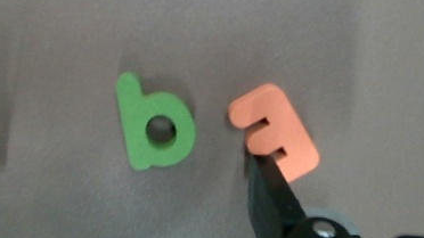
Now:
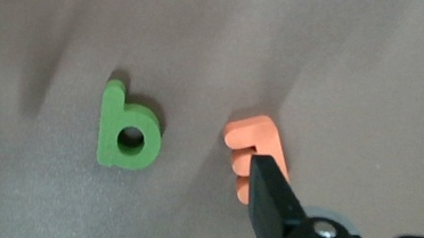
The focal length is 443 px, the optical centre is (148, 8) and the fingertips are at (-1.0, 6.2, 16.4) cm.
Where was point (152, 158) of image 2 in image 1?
[190, 145]
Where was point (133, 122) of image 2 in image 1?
[158, 109]
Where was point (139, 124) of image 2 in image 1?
[165, 110]
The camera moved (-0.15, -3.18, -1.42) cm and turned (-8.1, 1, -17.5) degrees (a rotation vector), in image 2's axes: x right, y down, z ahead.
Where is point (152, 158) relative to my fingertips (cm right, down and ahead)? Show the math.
Match in image 1: (190, 145)
Lens distortion: small
With the camera's turn undone = (190, 145) rotated by (8.1, -1, 17.5) degrees = (149, 85)
Shift in y = 85 - 158 = -73 px
Pixels from centre = 85 - 8 = 77 px
Depth = (focal length · move down - pixels from centre · move ahead) / shift = (443 · (-3.18) - 77 · (-1.42)) / (-73) = (-1408.74 - (-109.34)) / (-73) = -1299.4 / (-73) = 17.8 cm
Right of the camera = (x - centre x) · depth / focal length = (152 - 148) · 17.8 / 443 = 0.2 cm
Down from the camera = (y - centre y) · depth / focal length = (158 - 8) · 17.8 / 443 = 6.0 cm
From the fingertips = (right, down, depth) - fingertips = (0.2, 6.0, 17.8) - (-1.0, 6.2, 16.4) = (1.2, -0.2, 1.4) cm
Between the fingers? maybe
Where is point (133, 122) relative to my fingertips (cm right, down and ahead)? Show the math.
Match in image 1: (158, 109)
Lens distortion: small
With the camera's turn undone = (158, 109) rotated by (8.1, -1, 17.5) degrees = (129, 43)
Shift in y = 43 - 122 = -79 px
Pixels from centre = 43 - 8 = 35 px
Depth = (focal length · move down - pixels from centre · move ahead) / shift = (443 · (-3.18) - 35 · (-1.42)) / (-79) = (-1408.74 - (-49.7)) / (-79) = -1359.04 / (-79) = 17.2 cm
Right of the camera = (x - centre x) · depth / focal length = (133 - 148) · 17.2 / 443 = -0.6 cm
Down from the camera = (y - centre y) · depth / focal length = (122 - 8) · 17.2 / 443 = 4.4 cm
From the fingertips = (right, down, depth) - fingertips = (-0.6, 4.4, 17.2) - (-1.0, 6.2, 16.4) = (0.4, -1.8, 0.8) cm
Between the fingers? maybe
